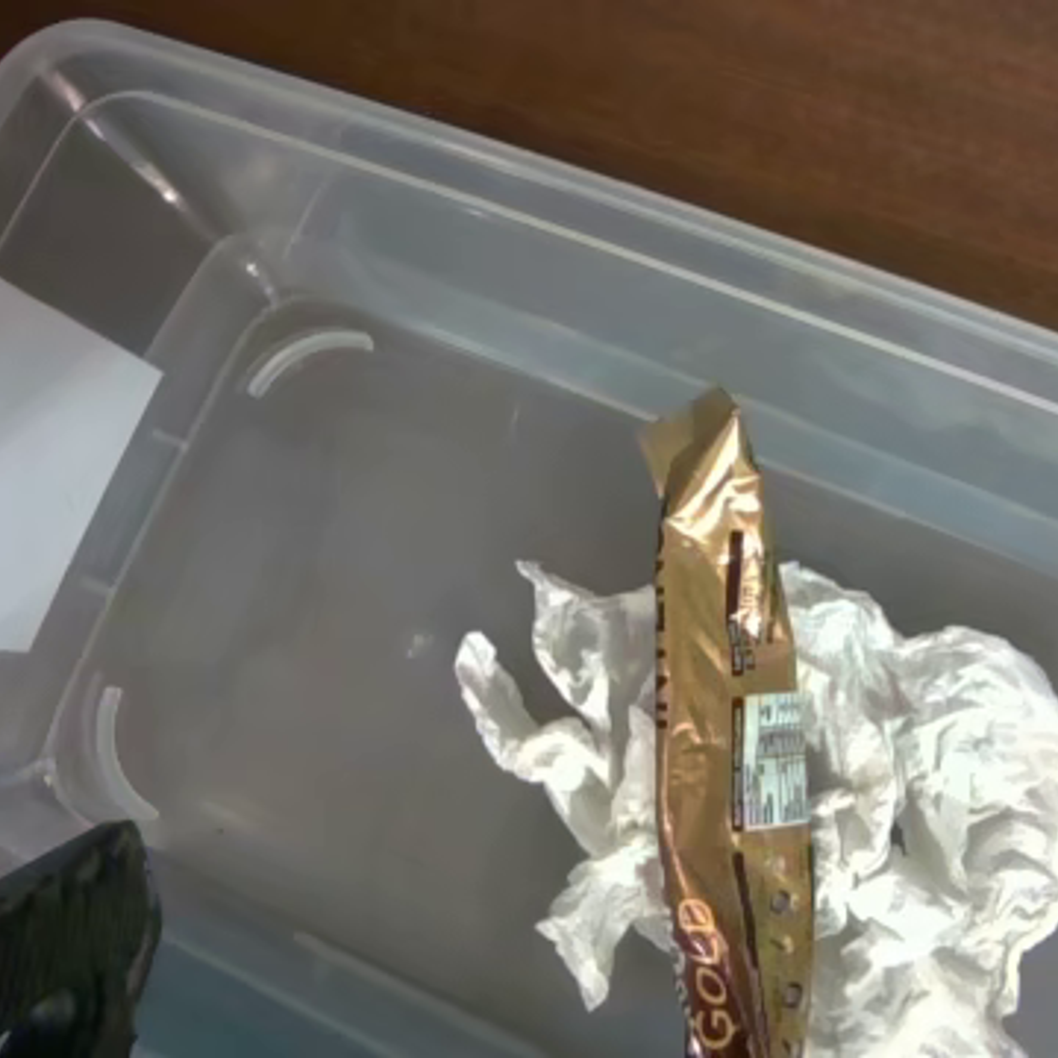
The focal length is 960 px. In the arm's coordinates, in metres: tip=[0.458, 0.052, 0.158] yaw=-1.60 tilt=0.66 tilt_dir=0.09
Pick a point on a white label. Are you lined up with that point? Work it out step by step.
White label: at (777, 806)
Where the gripper would land, going straight down: (665, 792)
Offset right in the image: about 0.025 m
Offset up in the image: about -0.003 m
Image right, in the arm's axes = (cos(yaw), sin(yaw)) = (cos(-1.60), sin(-1.60)) = (-0.029, -1.000)
Image up, in the arm's axes = (-sin(yaw), cos(yaw)) = (1.000, -0.029)
Move = offset right * image right + offset up * image up = 0.025 * (-0.029, -1.000) + (-0.003) * (1.000, -0.029) = (-0.004, -0.025) m
Target = tip + move = (0.458, 0.052) + (-0.004, -0.025) = (0.454, 0.027) m
Distance to move = sqrt((-0.004)^2 + (-0.025)^2) = 0.025 m
Lined up (within 0.02 m)? 0.025 >= 0.02, so no
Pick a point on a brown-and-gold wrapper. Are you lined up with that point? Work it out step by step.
Brown-and-gold wrapper: at (730, 739)
Where the gripper would land, going straight down: (665, 792)
Offset right in the image: about 0.015 m
Offset up in the image: about 0.012 m
Image right, in the arm's axes = (cos(yaw), sin(yaw)) = (cos(-1.60), sin(-1.60)) = (-0.029, -1.000)
Image up, in the arm's axes = (-sin(yaw), cos(yaw)) = (1.000, -0.029)
Move = offset right * image right + offset up * image up = 0.015 * (-0.029, -1.000) + 0.012 * (1.000, -0.029) = (0.012, -0.015) m
Target = tip + move = (0.458, 0.052) + (0.012, -0.015) = (0.470, 0.037) m
Distance to move = sqrt(0.012^2 + (-0.015)^2) = 0.019 m
Lined up (within 0.02 m)? 0.019 < 0.02, so yes
